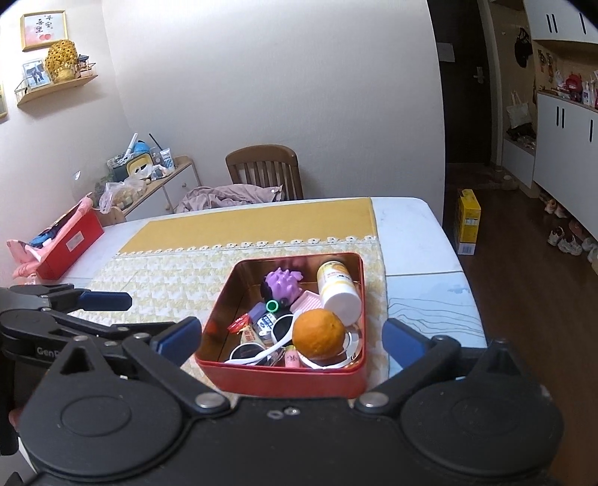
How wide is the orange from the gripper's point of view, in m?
0.051 m
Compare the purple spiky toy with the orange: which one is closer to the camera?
the orange
